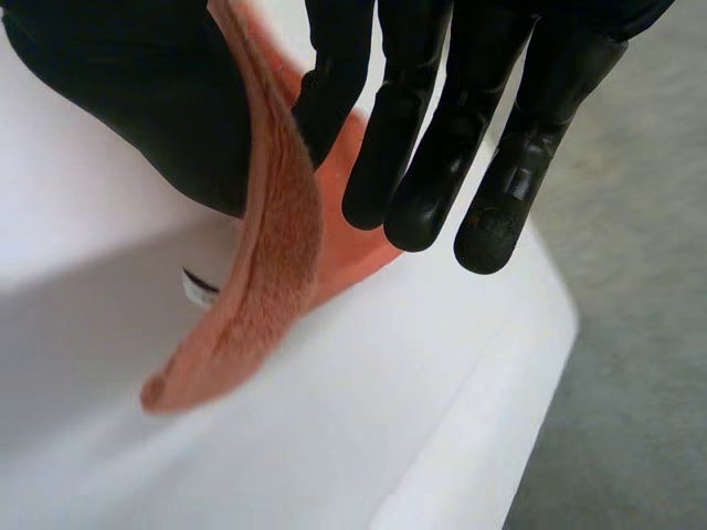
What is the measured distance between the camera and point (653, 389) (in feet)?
2.35

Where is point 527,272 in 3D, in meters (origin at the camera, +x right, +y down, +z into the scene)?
(0.267, 0.016, 0.653)

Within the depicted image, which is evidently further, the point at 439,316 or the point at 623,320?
the point at 623,320

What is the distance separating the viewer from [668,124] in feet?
1.90

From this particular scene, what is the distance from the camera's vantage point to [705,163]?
571 mm

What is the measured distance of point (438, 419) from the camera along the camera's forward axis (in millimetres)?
393

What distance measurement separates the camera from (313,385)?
0.31 m

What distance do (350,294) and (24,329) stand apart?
22.7 centimetres

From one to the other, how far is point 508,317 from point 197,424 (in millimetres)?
422

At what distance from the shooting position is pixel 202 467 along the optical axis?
9.83 inches

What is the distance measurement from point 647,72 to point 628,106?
0.05 metres

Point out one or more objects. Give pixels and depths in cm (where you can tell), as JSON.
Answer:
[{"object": "grey floor", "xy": [631, 330], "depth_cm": 70.2}, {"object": "towel", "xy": [276, 243]}, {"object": "small white label", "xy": [200, 288]}]

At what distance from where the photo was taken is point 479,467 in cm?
41.6

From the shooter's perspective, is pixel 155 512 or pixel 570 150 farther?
pixel 570 150

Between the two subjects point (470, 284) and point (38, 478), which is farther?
point (470, 284)

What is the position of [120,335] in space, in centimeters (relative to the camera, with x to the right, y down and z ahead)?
(-13.2, 4.3, 25.0)

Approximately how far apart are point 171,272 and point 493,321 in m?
0.38

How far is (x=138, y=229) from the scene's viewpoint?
0.28 meters
